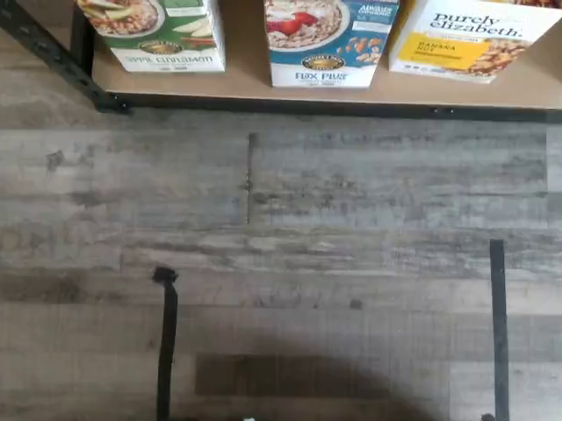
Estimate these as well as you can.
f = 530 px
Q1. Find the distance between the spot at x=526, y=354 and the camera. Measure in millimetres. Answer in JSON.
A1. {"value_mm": 736}

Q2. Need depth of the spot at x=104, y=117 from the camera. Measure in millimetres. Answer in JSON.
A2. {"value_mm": 772}

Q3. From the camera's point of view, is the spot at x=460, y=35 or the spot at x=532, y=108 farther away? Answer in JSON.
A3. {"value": "spot at x=532, y=108"}

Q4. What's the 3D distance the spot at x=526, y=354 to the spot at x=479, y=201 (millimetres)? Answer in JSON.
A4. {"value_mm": 221}

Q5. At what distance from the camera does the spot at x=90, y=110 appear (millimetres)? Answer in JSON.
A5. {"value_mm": 773}

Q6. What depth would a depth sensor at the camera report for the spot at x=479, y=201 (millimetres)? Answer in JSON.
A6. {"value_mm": 752}

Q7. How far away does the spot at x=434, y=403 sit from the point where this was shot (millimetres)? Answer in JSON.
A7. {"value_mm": 733}

